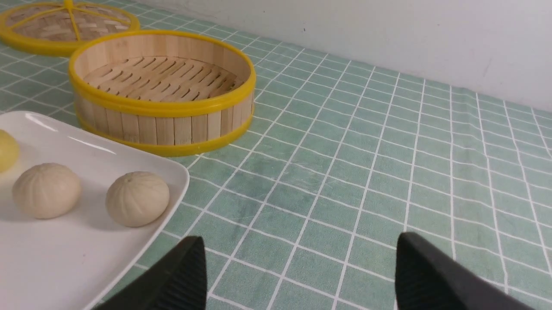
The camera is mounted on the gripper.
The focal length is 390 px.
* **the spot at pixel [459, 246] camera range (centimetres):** 39
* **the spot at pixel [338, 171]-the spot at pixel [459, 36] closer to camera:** spot at pixel [338, 171]
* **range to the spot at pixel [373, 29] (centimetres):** 74
